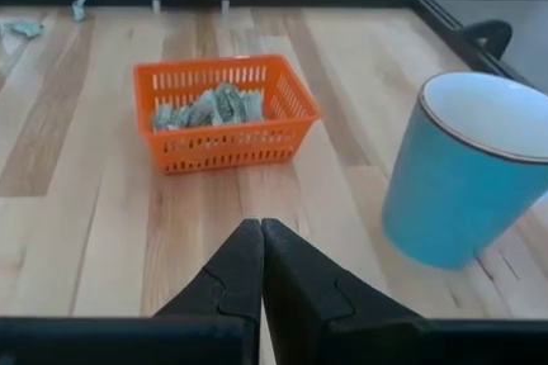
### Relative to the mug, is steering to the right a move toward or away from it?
toward

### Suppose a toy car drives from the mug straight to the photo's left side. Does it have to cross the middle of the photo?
yes

